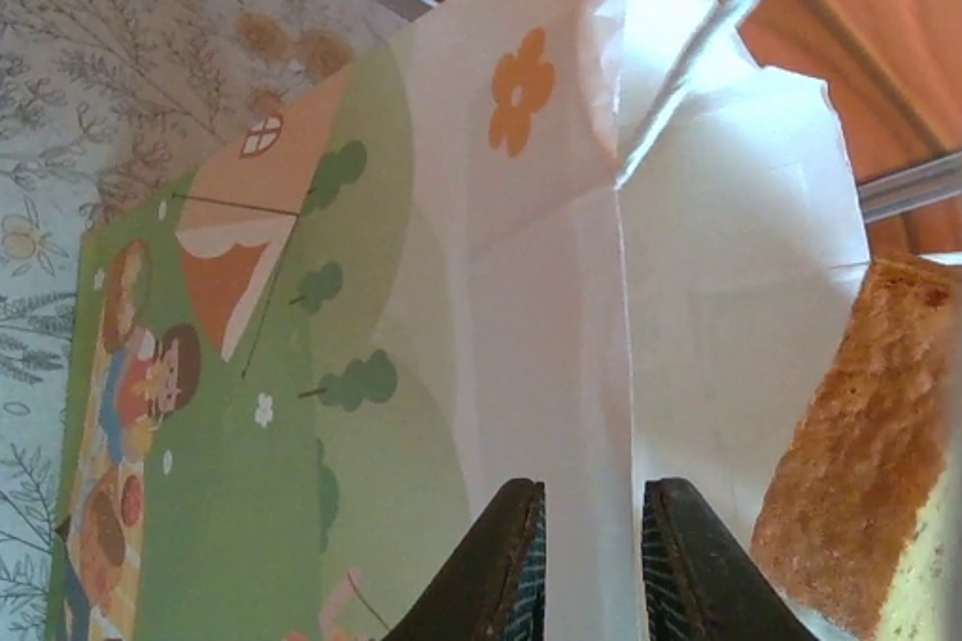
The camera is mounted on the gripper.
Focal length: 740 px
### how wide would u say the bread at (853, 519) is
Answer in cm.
I'd put it at 4.1 cm.

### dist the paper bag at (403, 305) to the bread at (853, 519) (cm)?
Around 12.5 cm, point to point.

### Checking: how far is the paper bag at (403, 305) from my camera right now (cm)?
Around 16.4 cm.

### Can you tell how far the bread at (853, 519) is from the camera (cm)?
It's 18.7 cm away.

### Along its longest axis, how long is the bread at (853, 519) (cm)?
My estimate is 9.0 cm.

